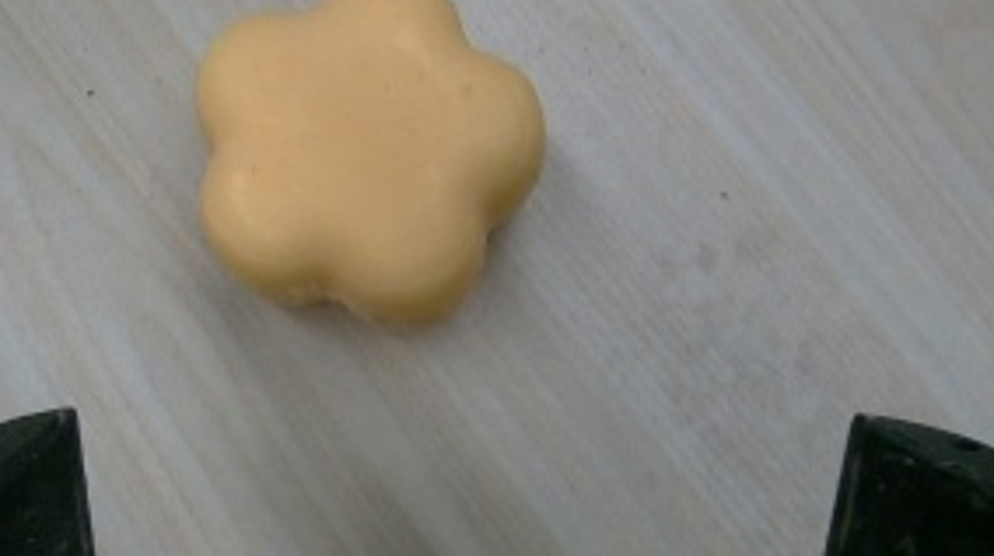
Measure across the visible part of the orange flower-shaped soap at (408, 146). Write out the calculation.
Real span: about 6.0 cm
Endpoints: (208, 146), (544, 146)
Span in pixels = 544 - 208 = 336 px
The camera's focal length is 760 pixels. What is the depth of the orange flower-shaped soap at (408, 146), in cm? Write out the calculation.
Depth = focal length * real span / span in pixels = 760 * 6.0 / 336 = 13.6 cm
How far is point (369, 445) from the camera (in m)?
0.160
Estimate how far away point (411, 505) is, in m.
0.159
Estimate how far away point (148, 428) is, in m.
0.162
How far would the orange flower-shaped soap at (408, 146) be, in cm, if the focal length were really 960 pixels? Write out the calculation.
Depth = focal length * real span / span in pixels = 960 * 6.0 / 336 = 17.1 cm
